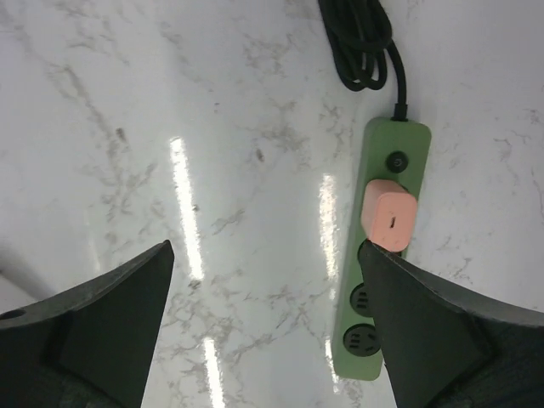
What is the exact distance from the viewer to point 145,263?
0.387 ft

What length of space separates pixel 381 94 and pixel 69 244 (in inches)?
13.19

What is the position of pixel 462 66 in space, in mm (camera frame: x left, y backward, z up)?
(-152, -260, 109)

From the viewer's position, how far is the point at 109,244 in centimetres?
33.8

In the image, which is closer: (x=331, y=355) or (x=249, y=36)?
(x=249, y=36)

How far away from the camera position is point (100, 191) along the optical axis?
32.1 centimetres

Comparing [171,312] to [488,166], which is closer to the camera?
[488,166]

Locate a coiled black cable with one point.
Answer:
(361, 47)

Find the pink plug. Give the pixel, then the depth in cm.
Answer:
(388, 215), 22.7 cm

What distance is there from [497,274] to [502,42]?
0.662 feet

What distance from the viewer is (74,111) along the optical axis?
11.77 inches

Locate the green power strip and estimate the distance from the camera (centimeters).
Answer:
(380,140), 25.6 centimeters

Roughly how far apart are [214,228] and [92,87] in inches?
6.54

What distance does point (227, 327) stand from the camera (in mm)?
356

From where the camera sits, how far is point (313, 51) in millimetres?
266

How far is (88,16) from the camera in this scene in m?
0.273

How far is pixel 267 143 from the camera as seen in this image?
292 mm

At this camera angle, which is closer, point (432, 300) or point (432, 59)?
point (432, 300)

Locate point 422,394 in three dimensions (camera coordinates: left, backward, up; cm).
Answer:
(-4.2, -9.1, -5.3)

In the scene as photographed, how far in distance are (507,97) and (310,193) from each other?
17.6 centimetres
